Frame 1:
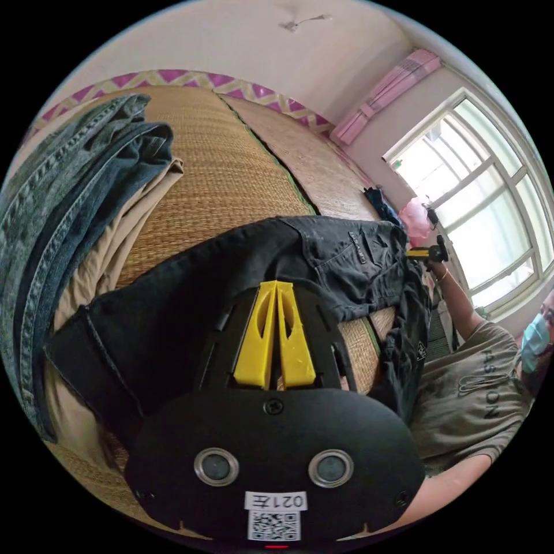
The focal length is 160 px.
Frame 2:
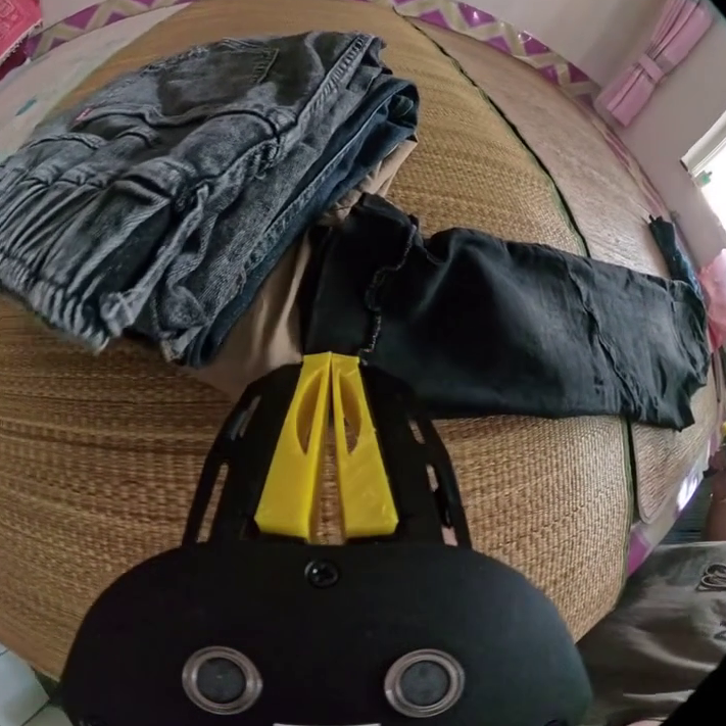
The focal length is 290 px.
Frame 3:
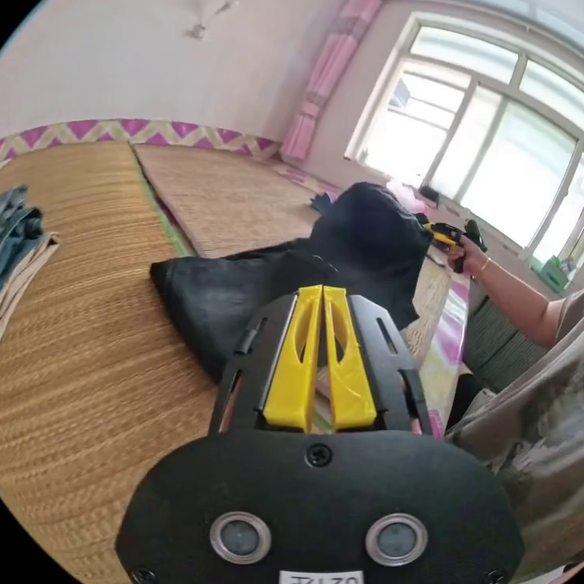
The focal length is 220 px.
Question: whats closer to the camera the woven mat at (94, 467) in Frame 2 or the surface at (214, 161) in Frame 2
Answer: The surface at (214, 161) in Frame 2.

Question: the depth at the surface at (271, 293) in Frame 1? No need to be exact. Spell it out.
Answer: Eleven centimetres.

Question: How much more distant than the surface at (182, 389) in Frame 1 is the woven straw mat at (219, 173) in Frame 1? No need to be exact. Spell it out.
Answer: Fourteen centimetres.

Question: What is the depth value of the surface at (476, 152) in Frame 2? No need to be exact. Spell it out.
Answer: Thirty-five centimetres.

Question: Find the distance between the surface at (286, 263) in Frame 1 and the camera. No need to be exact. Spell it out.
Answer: Twenty-three centimetres.

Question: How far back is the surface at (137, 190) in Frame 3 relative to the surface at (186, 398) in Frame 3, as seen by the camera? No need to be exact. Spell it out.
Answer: Thirty-five centimetres.

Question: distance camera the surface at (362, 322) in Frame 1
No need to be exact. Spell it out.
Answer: Twenty-eight centimetres.

